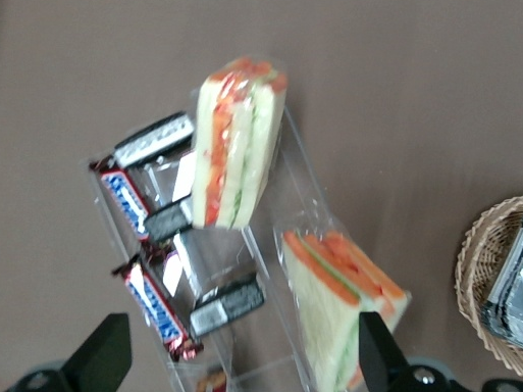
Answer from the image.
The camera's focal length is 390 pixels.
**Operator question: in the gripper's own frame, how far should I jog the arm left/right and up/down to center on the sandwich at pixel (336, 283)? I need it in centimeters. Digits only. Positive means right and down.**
(5.5, 3.5)

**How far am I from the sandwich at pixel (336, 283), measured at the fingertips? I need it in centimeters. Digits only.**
13.8

